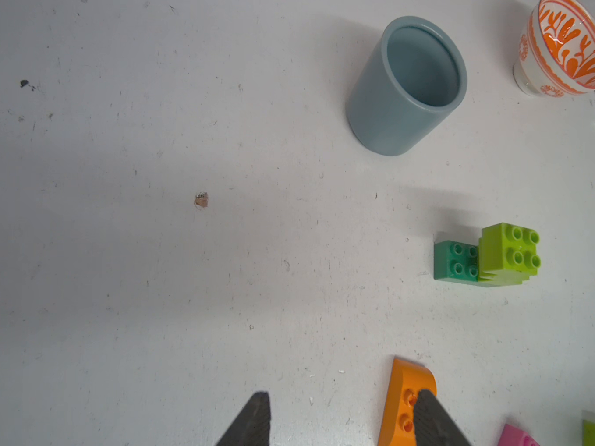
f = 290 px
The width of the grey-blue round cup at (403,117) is 7 centimeters.
